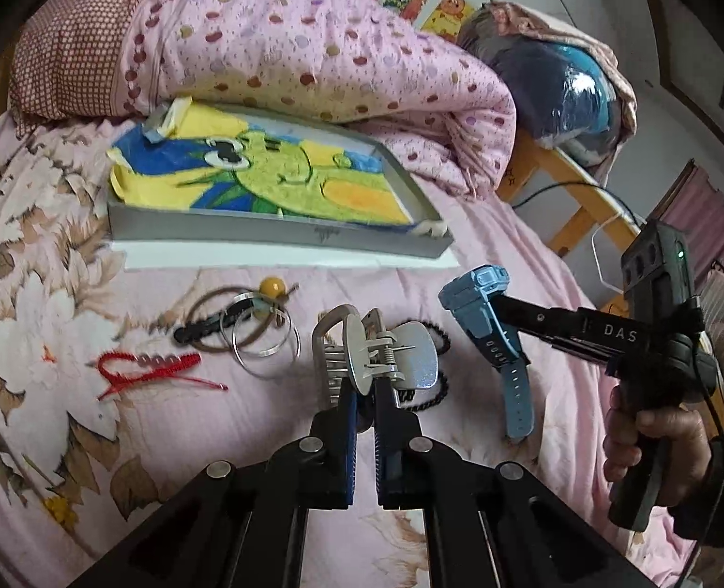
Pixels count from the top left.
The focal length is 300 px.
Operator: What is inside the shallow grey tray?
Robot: A colourful cartoon picture
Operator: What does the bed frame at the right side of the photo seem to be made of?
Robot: Light-coloured wood
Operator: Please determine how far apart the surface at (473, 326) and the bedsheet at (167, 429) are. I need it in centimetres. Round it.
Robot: 19 centimetres
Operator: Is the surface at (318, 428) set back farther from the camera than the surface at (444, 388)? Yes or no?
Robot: no
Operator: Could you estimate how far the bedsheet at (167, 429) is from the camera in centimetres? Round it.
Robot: 12 centimetres
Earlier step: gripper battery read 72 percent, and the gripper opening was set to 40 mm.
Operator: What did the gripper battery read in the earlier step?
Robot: The gripper battery read 72 percent.
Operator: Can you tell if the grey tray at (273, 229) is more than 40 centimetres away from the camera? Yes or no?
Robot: no
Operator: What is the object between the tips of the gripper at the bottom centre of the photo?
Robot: It is a pale claw-style hair clip.
